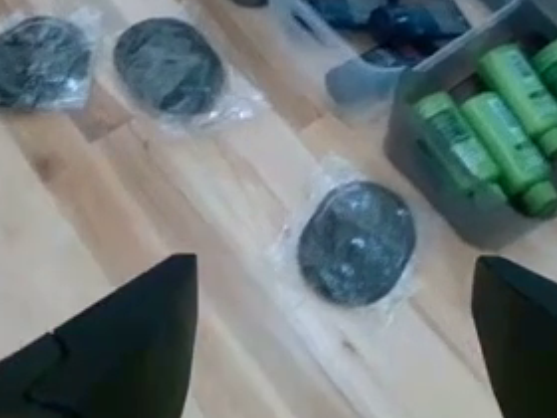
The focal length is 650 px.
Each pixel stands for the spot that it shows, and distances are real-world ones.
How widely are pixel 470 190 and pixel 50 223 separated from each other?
0.963 feet

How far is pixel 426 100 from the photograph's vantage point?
49.0 cm

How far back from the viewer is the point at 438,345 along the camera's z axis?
1.464 feet

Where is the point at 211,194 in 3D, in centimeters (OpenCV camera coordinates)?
(-4.9, -1.2, 47.8)

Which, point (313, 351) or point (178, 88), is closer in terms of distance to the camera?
point (313, 351)

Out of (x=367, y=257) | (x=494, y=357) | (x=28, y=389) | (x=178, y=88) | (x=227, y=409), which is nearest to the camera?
(x=28, y=389)

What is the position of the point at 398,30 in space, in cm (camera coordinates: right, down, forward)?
(9.7, -14.4, 51.2)

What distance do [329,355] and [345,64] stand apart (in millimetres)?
202

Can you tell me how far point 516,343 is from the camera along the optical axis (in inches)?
3.55

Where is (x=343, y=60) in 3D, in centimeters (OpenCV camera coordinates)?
(4.6, -10.6, 45.4)

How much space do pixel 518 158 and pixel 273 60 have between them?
8.23 inches

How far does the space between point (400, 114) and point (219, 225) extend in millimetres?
152

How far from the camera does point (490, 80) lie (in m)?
0.512

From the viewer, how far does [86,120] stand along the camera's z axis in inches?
19.49

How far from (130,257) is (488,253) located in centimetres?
26.0

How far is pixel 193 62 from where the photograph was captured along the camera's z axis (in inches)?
20.44

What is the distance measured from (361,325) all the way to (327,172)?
119 mm

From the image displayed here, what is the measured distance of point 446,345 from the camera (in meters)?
0.447

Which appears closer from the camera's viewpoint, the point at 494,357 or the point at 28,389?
the point at 28,389

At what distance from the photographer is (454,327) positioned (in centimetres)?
45.2

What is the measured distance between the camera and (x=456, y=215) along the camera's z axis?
464 mm

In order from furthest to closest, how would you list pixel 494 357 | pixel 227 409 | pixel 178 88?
pixel 178 88
pixel 227 409
pixel 494 357
